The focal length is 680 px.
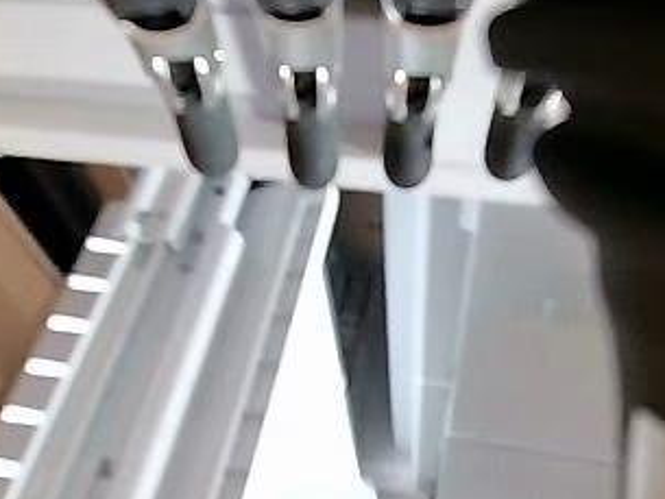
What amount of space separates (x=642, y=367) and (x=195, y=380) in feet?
1.005

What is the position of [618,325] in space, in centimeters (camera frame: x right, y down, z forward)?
(3.2, 0.9, 7.5)

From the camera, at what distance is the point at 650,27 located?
55mm

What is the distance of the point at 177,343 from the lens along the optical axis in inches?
14.48

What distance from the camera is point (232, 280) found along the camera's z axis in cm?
40.4

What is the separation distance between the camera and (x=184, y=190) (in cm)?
46.1

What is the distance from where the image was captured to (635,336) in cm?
7.2

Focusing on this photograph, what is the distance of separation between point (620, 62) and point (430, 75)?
9.9 centimetres

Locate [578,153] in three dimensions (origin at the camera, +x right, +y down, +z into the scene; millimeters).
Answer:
(24, -9, 68)

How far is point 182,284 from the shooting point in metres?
0.402

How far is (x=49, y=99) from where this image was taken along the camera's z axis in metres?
0.392

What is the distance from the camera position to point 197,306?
382 millimetres

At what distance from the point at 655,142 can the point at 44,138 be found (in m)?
0.369

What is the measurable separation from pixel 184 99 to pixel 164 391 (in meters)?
0.227

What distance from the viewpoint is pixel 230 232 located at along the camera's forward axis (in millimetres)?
422

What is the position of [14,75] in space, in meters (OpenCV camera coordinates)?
(-0.166, -0.088, 0.398)
